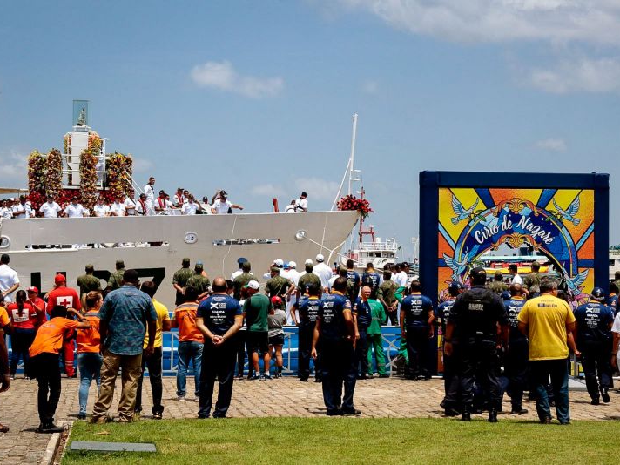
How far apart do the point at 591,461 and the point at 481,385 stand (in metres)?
3.76

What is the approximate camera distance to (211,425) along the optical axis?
1078 cm

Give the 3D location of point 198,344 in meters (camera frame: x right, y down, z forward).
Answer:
(-1.61, 1.61, 13.63)

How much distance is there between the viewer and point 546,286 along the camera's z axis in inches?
445

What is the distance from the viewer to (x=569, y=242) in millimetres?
16999

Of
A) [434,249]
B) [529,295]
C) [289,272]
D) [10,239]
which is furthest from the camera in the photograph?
[10,239]

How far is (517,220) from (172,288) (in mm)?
13752

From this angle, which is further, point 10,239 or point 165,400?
point 10,239

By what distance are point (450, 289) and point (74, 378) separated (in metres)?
7.11

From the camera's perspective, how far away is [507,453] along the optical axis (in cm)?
886

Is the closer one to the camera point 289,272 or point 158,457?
point 158,457

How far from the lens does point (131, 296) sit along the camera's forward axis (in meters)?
11.0

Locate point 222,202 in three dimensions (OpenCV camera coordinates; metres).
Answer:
(-2.66, -0.91, 28.73)

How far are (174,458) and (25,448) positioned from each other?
1858mm

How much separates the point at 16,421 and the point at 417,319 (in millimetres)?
7242

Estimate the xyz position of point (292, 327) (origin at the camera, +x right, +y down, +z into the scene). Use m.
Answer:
(-0.34, 1.80, 17.80)

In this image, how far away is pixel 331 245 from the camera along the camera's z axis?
2934cm

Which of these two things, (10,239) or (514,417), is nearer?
(514,417)

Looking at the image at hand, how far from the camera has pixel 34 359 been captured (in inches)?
427

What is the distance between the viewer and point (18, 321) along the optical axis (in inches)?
655

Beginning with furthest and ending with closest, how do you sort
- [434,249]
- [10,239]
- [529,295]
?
[10,239] → [434,249] → [529,295]

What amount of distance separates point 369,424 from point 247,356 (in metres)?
6.94

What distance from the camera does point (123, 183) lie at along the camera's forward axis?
30.4m
